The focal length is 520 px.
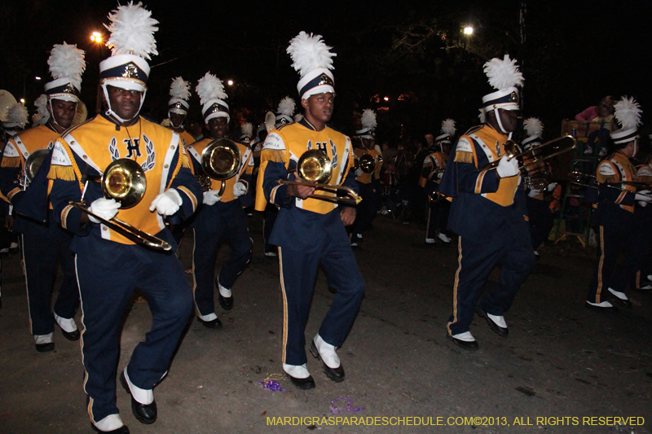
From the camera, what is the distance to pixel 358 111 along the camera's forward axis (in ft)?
76.7

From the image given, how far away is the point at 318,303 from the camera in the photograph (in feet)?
20.9

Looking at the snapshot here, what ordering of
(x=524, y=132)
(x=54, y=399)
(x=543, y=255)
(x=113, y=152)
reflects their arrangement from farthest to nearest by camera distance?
(x=524, y=132), (x=543, y=255), (x=54, y=399), (x=113, y=152)

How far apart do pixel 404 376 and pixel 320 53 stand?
278 cm

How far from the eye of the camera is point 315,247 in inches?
157

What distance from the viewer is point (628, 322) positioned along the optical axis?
6.07 m

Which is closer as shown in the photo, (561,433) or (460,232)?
(561,433)

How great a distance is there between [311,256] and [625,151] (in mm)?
4879

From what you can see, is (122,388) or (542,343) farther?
(542,343)

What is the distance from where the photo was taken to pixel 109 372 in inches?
131

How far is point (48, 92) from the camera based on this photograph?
5.07 meters

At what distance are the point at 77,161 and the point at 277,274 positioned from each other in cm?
496

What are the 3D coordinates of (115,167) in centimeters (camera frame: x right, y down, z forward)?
(-125, -29, 307)

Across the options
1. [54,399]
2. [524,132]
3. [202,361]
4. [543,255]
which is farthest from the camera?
[524,132]

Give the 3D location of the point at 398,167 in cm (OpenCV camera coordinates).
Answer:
(220, -152, 1584)

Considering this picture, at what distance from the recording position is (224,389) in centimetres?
404

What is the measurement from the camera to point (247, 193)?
564 cm

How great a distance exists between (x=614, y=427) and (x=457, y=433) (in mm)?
1159

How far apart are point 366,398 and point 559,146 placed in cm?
327

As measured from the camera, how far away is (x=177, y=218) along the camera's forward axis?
354cm

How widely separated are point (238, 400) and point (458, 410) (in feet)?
5.33

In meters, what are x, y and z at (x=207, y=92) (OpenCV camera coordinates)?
(-1.38, -1.45, 6.05)

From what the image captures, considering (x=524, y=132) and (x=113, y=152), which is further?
(x=524, y=132)
